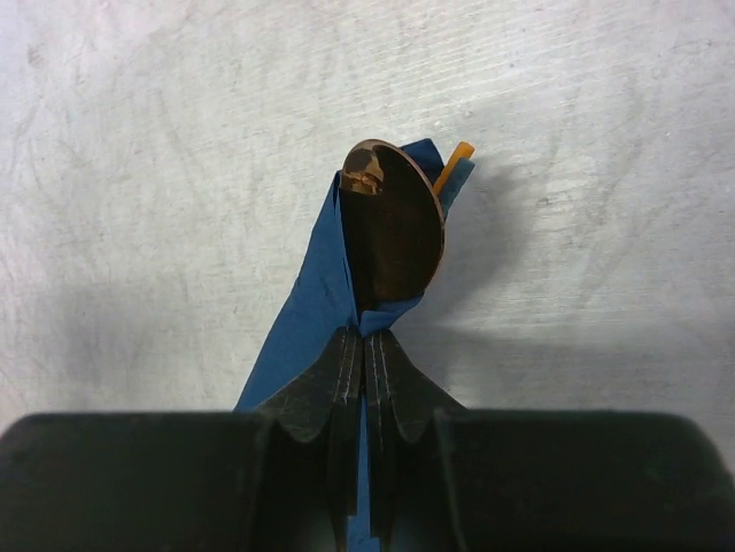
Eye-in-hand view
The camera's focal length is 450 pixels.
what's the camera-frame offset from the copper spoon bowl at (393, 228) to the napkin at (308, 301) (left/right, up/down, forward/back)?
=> 2.8 centimetres left, 2.3 centimetres down and 2.6 centimetres forward
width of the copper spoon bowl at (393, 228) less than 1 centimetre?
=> nope
